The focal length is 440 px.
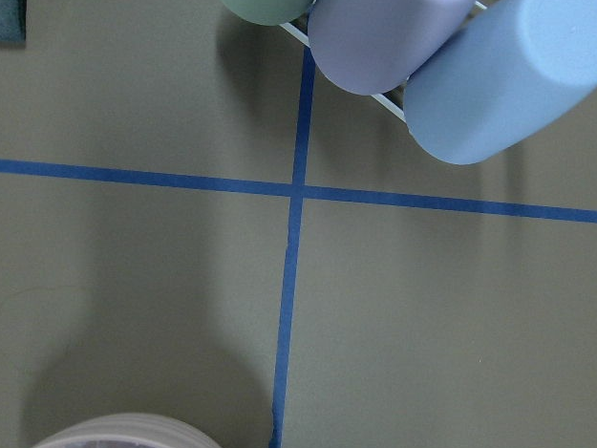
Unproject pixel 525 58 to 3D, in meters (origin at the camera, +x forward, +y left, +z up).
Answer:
(0.193, -0.100, 0.073)

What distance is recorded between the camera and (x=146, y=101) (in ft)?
1.117

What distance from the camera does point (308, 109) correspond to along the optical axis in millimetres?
346

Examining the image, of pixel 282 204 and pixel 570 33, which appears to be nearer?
pixel 570 33

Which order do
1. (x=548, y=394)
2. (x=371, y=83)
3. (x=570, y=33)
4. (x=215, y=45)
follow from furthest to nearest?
(x=548, y=394) > (x=215, y=45) > (x=371, y=83) > (x=570, y=33)

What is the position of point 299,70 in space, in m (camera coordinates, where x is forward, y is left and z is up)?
(0.343, -0.001, 0.120)

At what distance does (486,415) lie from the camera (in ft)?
1.203

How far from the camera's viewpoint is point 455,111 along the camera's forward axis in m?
0.242

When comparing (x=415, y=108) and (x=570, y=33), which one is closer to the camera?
(x=570, y=33)

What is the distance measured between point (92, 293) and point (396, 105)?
27.9cm

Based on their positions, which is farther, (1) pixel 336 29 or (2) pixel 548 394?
(2) pixel 548 394

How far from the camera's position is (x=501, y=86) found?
20.9 centimetres

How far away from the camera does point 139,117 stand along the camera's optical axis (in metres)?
0.341

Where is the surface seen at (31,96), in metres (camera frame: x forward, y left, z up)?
(0.337, 0.203, 0.098)

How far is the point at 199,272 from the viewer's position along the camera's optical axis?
350mm

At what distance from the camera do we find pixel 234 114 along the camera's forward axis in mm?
343

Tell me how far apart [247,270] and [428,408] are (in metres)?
0.188

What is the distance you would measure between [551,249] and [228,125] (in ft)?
0.917

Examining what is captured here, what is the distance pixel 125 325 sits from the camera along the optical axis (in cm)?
35.1

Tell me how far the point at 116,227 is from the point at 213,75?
14.0 cm

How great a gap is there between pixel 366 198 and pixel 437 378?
16.0 cm

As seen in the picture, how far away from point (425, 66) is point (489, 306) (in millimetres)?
206

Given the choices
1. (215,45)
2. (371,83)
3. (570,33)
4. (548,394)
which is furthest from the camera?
(548,394)
